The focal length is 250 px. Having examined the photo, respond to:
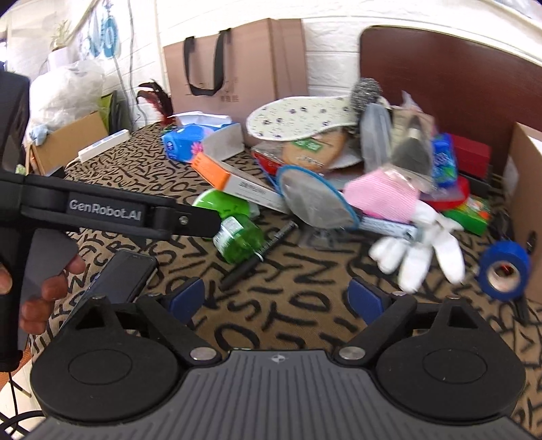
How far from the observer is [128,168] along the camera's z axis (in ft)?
1.636

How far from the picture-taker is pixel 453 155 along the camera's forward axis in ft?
0.810

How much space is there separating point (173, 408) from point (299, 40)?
52.6 cm

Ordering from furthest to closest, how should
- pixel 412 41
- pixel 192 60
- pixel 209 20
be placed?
pixel 209 20 > pixel 192 60 > pixel 412 41

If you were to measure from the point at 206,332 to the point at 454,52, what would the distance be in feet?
1.674

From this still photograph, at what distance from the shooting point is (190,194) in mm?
365

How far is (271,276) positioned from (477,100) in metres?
0.425

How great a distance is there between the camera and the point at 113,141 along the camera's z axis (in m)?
0.671

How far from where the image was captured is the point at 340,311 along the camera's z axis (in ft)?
0.641

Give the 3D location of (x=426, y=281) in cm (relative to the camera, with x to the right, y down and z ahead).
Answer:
(13.8, 5.8, 20.3)

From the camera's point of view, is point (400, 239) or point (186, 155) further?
point (186, 155)

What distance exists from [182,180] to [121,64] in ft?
2.851

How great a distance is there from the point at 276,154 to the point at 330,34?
30.2 centimetres

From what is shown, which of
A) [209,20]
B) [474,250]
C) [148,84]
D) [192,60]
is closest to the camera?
[474,250]

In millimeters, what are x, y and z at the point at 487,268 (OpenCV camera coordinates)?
(194, 46, 174)

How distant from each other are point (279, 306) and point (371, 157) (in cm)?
20.2

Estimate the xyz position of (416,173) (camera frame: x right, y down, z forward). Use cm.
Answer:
(13.6, -4.6, 22.2)

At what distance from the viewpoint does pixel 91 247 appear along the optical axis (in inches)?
11.19

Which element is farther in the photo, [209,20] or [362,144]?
[209,20]

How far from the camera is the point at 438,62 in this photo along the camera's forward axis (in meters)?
0.298

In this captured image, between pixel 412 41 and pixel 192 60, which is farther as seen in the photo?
pixel 192 60

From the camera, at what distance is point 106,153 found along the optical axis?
2.081 feet

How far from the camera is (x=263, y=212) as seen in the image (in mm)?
317
